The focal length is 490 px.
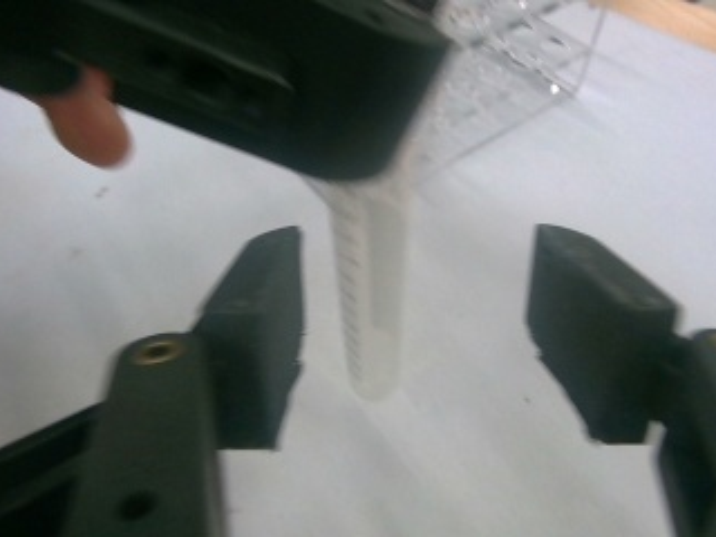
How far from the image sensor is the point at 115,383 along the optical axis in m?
0.07

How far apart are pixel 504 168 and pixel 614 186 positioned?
0.186 feet

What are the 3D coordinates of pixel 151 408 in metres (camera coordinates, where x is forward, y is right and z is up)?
(0.062, -0.026, -0.017)

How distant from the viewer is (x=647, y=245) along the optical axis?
0.22m

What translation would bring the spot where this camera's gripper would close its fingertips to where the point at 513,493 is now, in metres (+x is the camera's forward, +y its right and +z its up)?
(0.051, 0.039, -0.070)

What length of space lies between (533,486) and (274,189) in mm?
183

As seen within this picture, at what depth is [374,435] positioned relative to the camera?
17.8 centimetres

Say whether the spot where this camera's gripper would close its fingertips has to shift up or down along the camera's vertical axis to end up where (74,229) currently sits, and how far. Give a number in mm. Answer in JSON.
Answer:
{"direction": "up", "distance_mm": 26}

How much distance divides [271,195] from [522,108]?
0.509 feet

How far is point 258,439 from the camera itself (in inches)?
3.10

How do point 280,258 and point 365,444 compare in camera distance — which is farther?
point 365,444

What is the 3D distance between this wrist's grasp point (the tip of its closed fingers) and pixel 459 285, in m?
0.11

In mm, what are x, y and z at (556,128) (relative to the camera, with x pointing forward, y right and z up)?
(275, 114, 81)

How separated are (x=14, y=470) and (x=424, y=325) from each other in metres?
0.16

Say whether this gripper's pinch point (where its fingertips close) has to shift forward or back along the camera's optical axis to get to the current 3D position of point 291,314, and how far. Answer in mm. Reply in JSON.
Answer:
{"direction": "back", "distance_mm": 20}

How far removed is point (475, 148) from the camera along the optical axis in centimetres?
26.8

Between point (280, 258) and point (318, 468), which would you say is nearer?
point (280, 258)

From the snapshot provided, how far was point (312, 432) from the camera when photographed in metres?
0.18

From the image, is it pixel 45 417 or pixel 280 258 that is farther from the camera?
pixel 45 417

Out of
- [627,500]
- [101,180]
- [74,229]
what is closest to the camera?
[627,500]

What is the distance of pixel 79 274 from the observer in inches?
9.12

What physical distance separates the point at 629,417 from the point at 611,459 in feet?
0.35

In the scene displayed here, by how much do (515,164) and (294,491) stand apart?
19.4 cm

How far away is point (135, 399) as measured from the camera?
2.50 inches

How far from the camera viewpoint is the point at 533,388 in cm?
18.4

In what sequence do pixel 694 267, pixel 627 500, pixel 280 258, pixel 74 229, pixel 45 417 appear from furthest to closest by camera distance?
pixel 74 229 > pixel 694 267 > pixel 45 417 > pixel 627 500 > pixel 280 258

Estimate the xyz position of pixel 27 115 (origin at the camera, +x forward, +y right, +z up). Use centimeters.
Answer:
(30.9, -20.4, 9.5)
